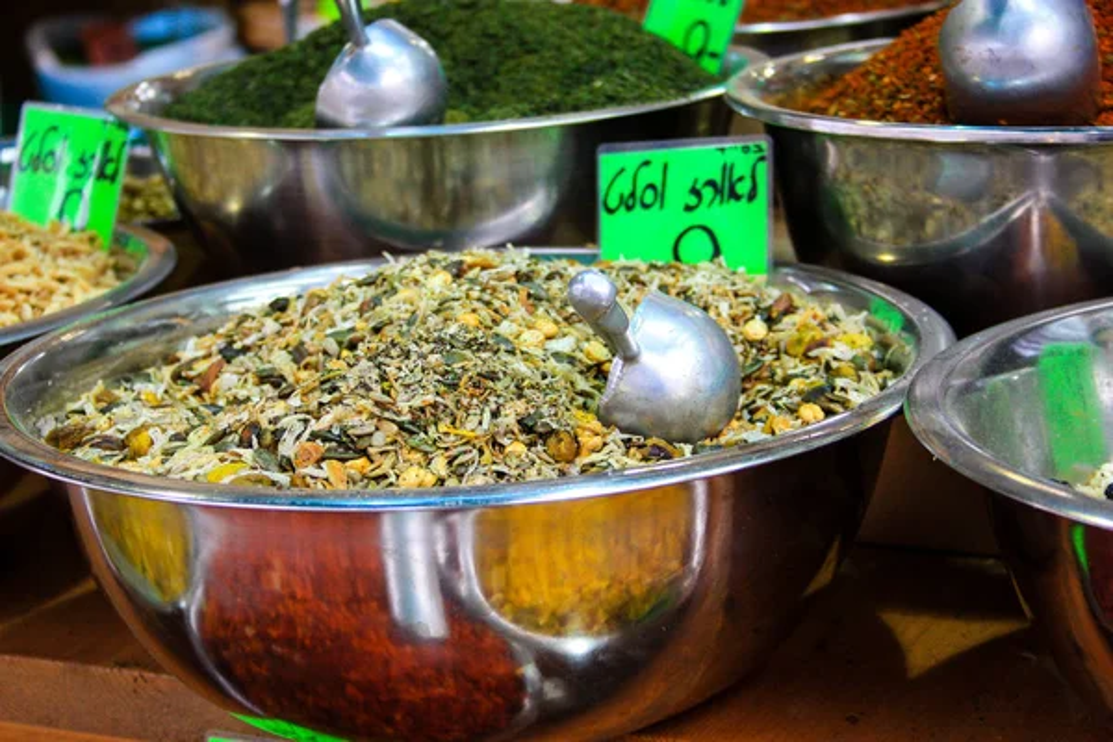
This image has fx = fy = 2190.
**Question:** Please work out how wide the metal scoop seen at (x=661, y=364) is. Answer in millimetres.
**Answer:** 64 millimeters

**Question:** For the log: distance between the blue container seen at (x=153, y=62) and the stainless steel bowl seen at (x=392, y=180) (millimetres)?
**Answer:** 1648 millimeters

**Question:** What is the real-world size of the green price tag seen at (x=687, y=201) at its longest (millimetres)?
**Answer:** 87 millimeters

